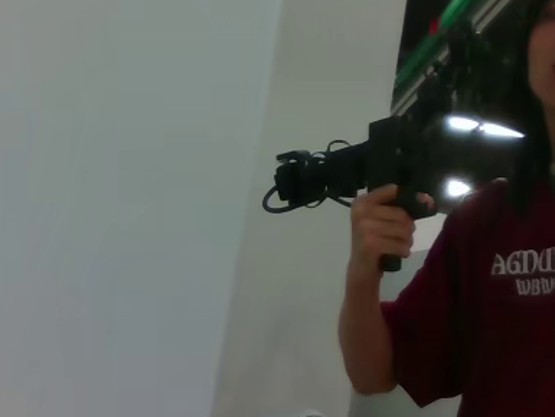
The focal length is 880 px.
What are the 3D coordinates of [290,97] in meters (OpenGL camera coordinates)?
(0.026, 0.218, -1.722)

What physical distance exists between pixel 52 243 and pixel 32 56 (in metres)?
0.17

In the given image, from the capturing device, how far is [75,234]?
2.490 ft

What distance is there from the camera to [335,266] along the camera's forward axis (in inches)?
68.01

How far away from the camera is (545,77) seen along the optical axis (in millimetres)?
1086

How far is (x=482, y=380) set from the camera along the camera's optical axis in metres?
1.04

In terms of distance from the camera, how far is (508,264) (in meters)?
1.04

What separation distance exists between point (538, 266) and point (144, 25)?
0.52 meters

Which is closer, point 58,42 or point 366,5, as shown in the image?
point 58,42

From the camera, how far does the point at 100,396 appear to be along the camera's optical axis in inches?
29.35

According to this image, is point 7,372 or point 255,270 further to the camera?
point 255,270

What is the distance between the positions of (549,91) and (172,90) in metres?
0.51

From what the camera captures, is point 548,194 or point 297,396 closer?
point 548,194

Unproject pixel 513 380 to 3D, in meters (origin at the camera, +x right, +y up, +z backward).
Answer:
(0.258, -0.189, -1.007)

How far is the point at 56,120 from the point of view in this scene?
30.31 inches

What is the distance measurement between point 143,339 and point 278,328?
923 millimetres

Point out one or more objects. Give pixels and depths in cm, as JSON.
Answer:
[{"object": "person", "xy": [535, 312], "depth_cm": 100.5}]

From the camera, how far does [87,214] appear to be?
2.505ft
